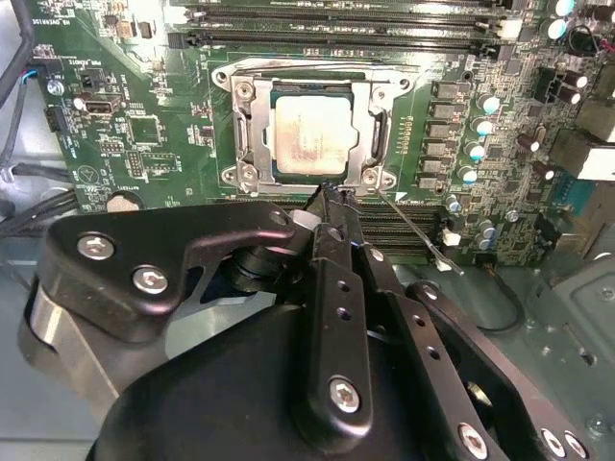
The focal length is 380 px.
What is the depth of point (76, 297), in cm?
6.5
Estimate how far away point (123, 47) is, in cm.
18.7
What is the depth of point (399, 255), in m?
0.257
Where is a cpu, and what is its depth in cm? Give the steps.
Position in the image: (309, 143)
Edge pixels: (273, 134), (357, 136)
Span in pixels = √((357 - 273)² + (136 - 134)²) = 84 px
Physical span ≈ 4.5 cm
Depth = focal length · physical span / span in pixels = 380 · 4.5 / 84 = 20.4 cm
